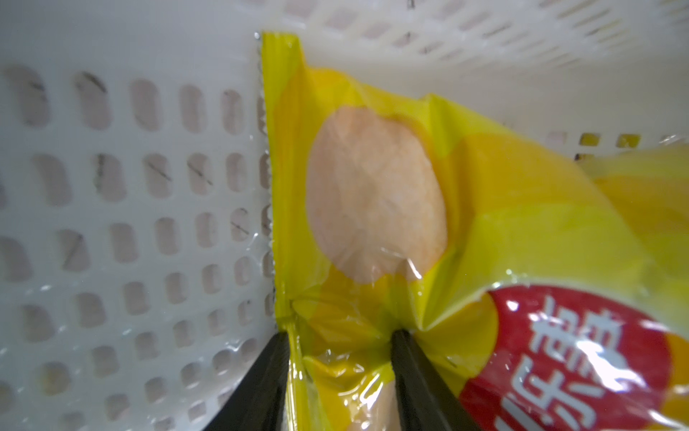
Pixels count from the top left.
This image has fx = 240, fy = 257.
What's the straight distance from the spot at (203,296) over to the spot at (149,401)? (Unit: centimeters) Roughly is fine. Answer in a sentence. That's roughly 3 centimeters.
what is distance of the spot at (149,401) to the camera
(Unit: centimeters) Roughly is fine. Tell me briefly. Somewhere near 7 centimeters.
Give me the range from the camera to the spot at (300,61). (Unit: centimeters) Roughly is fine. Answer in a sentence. It's 7 centimeters away.
